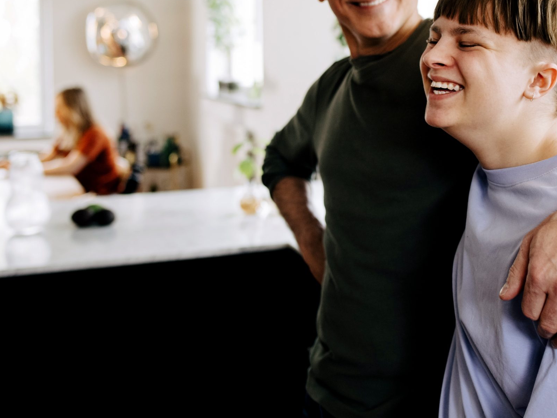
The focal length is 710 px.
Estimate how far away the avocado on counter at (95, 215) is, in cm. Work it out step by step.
Edge pixels: (71, 217), (114, 214)
Actual size ≈ 15.6 cm
Apparent size = √((114 - 71)² + (217 - 214)²) = 43 px
Depth = focal length × actual size / apparent size = 710 × 15.6 / 43 = 257.6 cm
